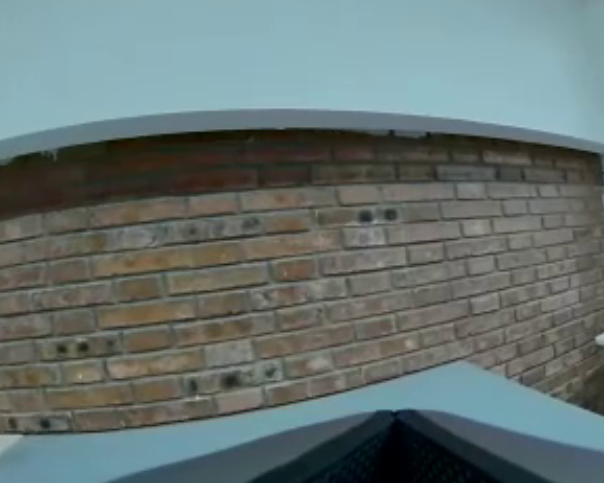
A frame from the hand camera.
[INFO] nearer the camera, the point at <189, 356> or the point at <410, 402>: point at <410, 402>
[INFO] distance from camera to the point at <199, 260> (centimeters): 71.9
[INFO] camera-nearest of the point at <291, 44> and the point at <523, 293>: point at <291, 44>
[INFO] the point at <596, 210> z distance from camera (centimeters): 89.5
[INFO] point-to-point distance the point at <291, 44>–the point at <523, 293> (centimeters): 95.1
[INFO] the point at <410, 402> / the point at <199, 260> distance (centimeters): 55.6
